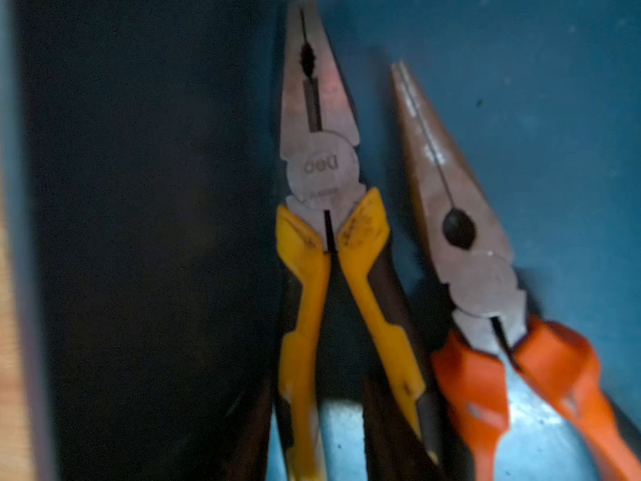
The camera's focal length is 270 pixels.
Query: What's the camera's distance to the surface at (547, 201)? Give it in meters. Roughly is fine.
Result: 0.08 m
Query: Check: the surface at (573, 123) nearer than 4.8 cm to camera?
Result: no
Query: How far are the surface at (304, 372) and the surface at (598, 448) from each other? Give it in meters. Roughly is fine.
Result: 0.07 m
